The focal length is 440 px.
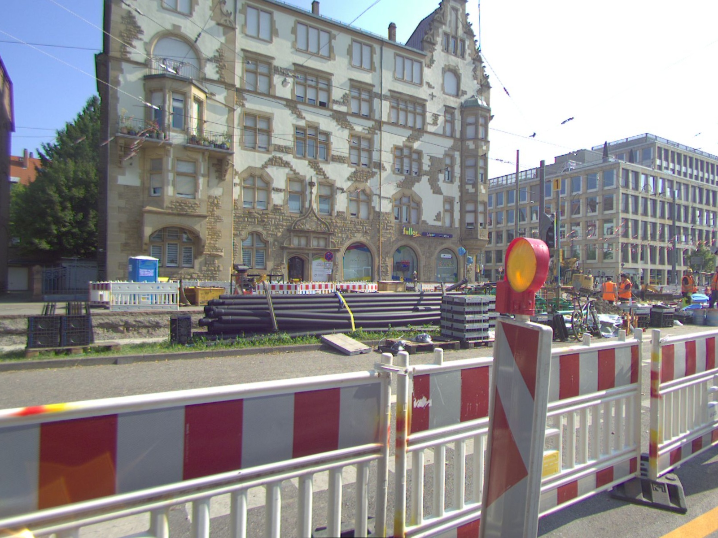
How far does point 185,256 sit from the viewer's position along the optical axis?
86.0 ft

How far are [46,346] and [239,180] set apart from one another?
22.5 m

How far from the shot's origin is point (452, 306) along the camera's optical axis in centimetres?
868

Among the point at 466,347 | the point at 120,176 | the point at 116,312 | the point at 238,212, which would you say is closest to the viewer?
the point at 466,347

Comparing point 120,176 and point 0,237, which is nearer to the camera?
point 120,176

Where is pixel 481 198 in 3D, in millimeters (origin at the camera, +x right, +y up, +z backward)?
(10248, 5702, -37161)

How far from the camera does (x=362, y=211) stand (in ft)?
107

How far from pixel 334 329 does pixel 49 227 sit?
43328mm

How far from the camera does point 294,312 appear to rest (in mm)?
8254

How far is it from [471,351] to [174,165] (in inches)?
871

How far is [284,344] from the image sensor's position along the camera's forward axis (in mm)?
7735

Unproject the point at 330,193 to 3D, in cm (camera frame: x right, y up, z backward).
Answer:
(-204, 510, -3105)

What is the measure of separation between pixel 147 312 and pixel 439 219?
2597 centimetres

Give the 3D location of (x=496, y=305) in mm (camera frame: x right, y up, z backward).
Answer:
(563, -143, -1810)

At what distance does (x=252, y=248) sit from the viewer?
2831cm

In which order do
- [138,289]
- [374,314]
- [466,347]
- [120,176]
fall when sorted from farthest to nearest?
[120,176] > [138,289] > [374,314] > [466,347]

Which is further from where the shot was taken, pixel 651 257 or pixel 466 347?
pixel 651 257

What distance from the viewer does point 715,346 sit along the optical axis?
4.05m

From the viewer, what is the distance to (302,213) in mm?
29802

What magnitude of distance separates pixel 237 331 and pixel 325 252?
2054cm

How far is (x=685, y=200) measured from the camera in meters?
79.5

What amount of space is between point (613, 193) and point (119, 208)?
6923 cm

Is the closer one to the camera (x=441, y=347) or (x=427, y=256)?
(x=441, y=347)
